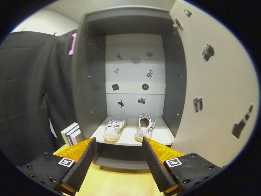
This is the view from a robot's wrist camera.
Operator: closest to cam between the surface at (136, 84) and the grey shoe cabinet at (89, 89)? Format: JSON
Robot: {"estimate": "grey shoe cabinet at (89, 89)"}
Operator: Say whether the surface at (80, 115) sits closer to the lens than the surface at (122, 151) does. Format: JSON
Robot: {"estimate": true}
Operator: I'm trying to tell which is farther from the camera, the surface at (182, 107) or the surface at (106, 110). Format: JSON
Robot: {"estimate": "surface at (106, 110)"}
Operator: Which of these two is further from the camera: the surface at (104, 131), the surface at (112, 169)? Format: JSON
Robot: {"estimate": "surface at (112, 169)"}
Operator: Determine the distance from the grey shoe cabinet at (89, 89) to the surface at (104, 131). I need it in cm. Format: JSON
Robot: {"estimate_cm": 18.7}
